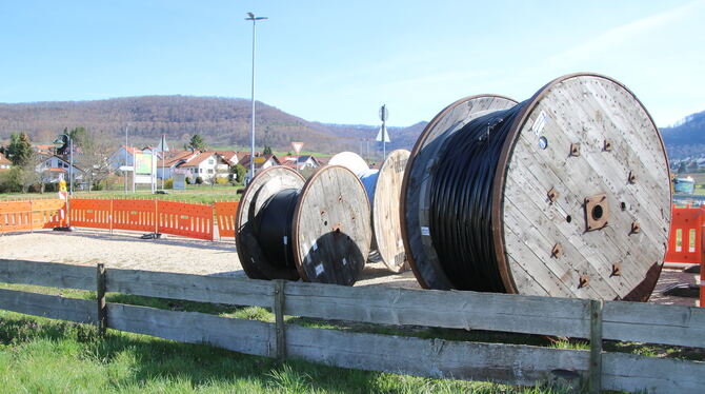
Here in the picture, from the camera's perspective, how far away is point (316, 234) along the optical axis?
7.72 meters

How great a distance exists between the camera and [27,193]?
5419cm

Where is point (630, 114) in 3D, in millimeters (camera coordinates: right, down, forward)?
(3219, -955, 6312)

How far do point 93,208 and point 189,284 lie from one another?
13.4m

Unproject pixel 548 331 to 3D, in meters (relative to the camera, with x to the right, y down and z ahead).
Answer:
(1.44, 0.99, 4.01)

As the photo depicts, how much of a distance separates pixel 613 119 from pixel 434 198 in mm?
2198

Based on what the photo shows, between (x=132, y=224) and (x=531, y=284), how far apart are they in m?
13.9

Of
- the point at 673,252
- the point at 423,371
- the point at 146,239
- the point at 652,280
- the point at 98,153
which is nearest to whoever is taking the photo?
the point at 423,371

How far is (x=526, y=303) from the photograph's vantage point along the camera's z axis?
407 centimetres

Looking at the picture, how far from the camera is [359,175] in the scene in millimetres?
12016

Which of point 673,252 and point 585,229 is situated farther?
point 673,252

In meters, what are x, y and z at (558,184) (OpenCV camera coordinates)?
(2.09, -0.12, 5.55)

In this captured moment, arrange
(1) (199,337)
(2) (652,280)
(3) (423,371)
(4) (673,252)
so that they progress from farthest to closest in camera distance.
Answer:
1. (4) (673,252)
2. (2) (652,280)
3. (1) (199,337)
4. (3) (423,371)

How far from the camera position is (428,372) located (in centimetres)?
416

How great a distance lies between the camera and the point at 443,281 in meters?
6.39

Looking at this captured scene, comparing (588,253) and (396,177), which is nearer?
(588,253)

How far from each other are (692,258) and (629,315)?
777 centimetres

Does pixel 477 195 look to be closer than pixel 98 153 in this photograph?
Yes

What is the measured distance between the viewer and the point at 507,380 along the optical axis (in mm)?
3998

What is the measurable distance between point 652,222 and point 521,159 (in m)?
2.35

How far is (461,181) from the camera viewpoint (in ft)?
19.1

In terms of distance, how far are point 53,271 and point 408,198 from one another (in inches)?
159

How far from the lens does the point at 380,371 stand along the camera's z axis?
430 centimetres
